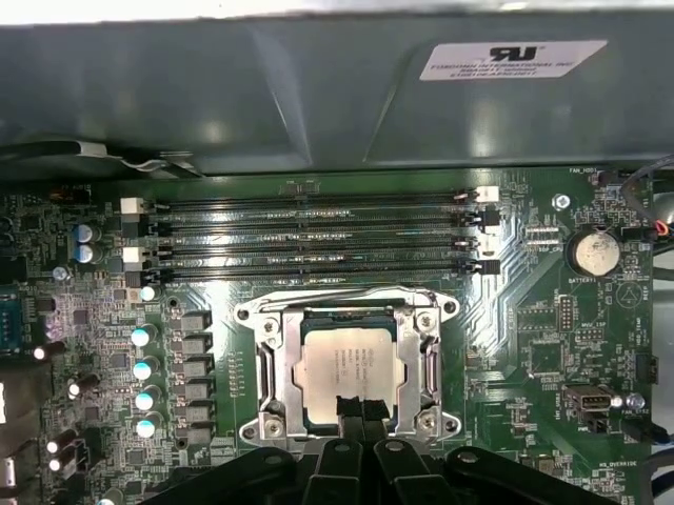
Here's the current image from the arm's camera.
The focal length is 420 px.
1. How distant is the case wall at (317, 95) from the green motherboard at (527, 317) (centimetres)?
15.0 centimetres
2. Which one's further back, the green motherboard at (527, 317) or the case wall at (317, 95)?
the green motherboard
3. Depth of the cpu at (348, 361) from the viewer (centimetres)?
18.7 centimetres
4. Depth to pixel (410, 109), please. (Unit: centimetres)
10.9 centimetres
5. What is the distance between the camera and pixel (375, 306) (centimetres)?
18.9 centimetres
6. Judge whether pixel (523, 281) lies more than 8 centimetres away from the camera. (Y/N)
Y
